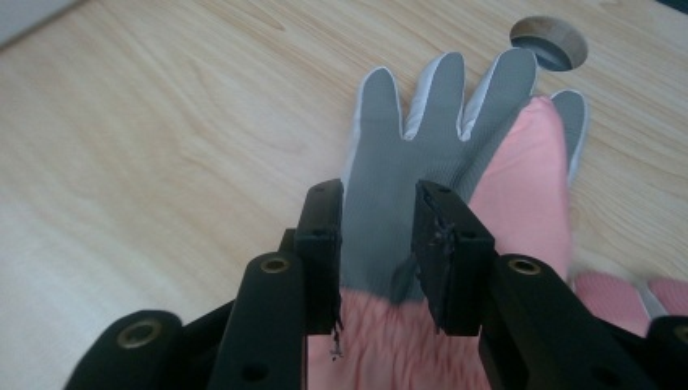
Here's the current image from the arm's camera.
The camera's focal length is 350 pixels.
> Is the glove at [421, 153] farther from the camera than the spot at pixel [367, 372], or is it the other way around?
The glove at [421, 153]
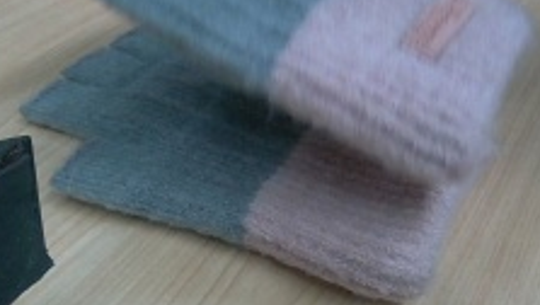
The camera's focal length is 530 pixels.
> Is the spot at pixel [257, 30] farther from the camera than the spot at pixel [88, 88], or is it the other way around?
The spot at pixel [88, 88]
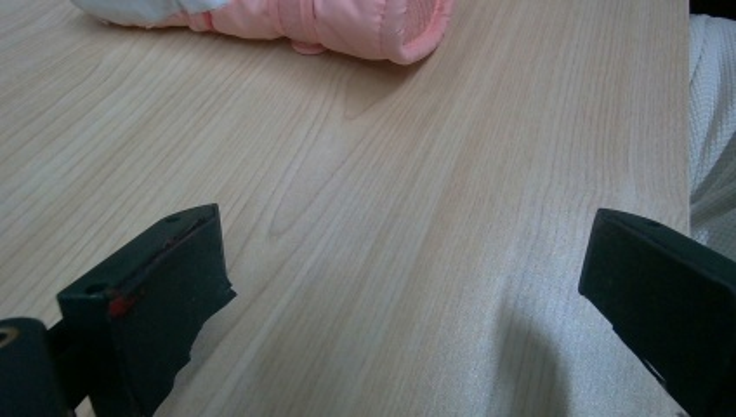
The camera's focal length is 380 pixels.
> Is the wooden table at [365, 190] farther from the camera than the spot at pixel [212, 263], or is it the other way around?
The wooden table at [365, 190]
